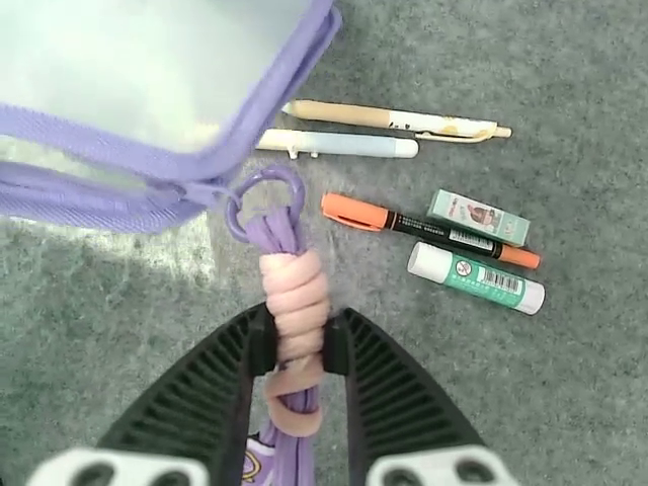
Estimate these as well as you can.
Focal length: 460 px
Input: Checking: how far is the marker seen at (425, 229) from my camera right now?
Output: roughly 27.7 centimeters
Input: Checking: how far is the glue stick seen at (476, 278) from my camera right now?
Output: roughly 26.9 centimeters
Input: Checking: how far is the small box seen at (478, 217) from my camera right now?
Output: roughly 27.1 centimeters
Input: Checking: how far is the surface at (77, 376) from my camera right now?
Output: roughly 27.5 centimeters
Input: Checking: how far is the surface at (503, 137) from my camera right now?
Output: roughly 29.0 centimeters
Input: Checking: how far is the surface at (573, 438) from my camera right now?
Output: roughly 29.0 centimeters
